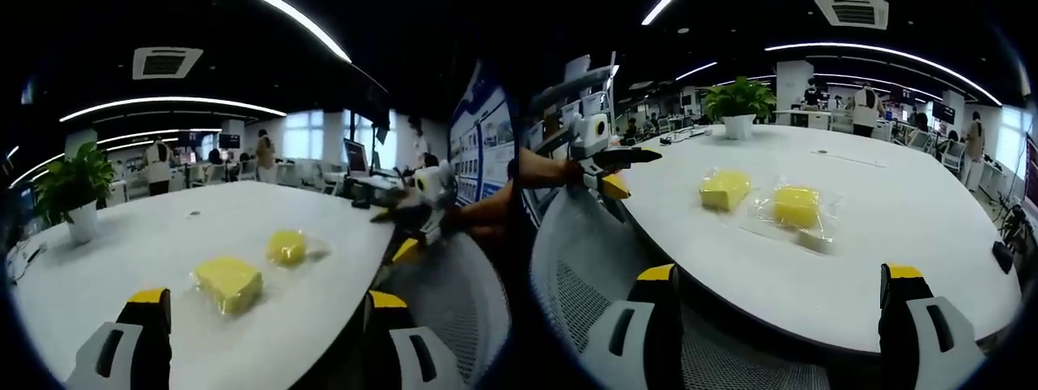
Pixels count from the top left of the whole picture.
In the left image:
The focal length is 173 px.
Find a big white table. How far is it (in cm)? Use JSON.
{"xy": [162, 243], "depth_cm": 38.5}
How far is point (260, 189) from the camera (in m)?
1.046
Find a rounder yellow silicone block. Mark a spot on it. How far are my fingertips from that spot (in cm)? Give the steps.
Where the fingertips would meet: pixel (265, 279), depth ≈ 12.4 cm
Rounder yellow silicone block: pixel (286, 246), depth ≈ 32.9 cm
Forward = object depth - fingertip depth = 32.9 - 12.4 = 20.5 cm
Right of the fingertips ≈ 3.7 cm
Down from the fingertips ≈ 1.5 cm
Straight-line distance = √(forward² + right² + down²) = √(20.5² + 3.7² + 1.5²) = 20.9 cm
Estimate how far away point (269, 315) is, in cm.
21.3
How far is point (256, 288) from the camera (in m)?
0.245
